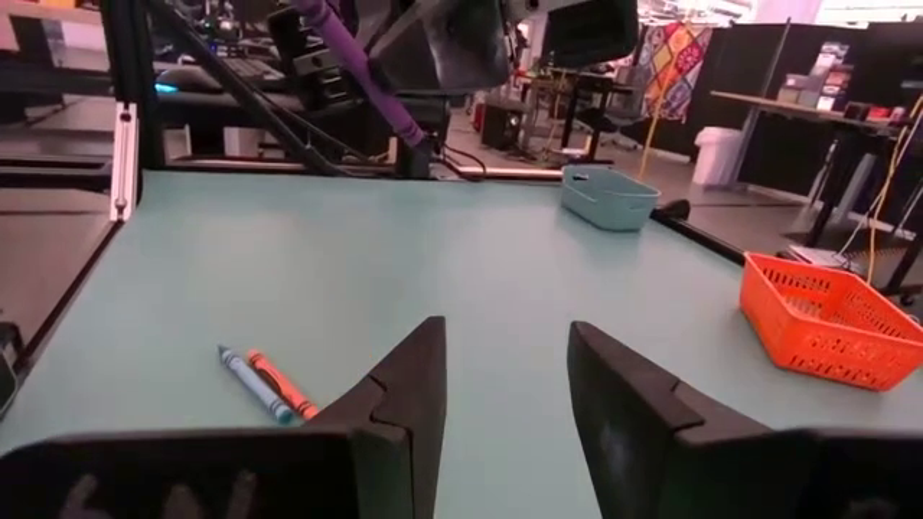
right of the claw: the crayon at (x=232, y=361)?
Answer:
no
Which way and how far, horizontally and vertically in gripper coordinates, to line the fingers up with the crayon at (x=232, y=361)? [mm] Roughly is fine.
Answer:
left 168 and down 115
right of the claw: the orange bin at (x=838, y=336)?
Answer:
yes
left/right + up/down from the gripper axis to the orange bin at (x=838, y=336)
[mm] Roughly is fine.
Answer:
right 298 and down 138
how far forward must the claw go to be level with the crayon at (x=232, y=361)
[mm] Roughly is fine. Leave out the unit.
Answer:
172
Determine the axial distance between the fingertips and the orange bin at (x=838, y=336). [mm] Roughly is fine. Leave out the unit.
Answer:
245
